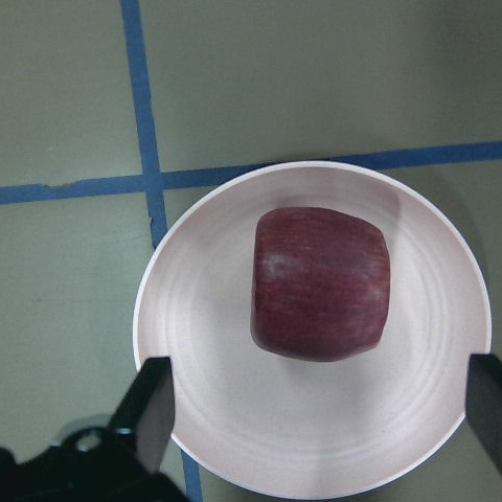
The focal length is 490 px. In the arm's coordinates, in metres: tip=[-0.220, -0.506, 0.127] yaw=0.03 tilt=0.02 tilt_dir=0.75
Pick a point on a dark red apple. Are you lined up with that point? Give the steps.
Dark red apple: at (322, 271)
Where the gripper would land: (311, 314)
Error right in the picture: about 0.006 m
Error up in the picture: about 0.019 m
Picture right, in the arm's axes = (cos(yaw), sin(yaw)) = (cos(0.03), sin(0.03)) = (1.000, 0.030)
Picture up, in the arm's axes = (-sin(yaw), cos(yaw)) = (-0.030, 1.000)
Move = error right * picture right + error up * picture up = 0.006 * (1.000, 0.030) + 0.019 * (-0.030, 1.000) = (0.005, 0.019) m
Target = tip + move = (-0.220, -0.506) + (0.005, 0.019) = (-0.215, -0.487) m
Length of the move = sqrt(0.005^2 + 0.019^2) = 0.01965 m
Lined up (within 0.02 m)? 0.01965 < 0.02, so yes
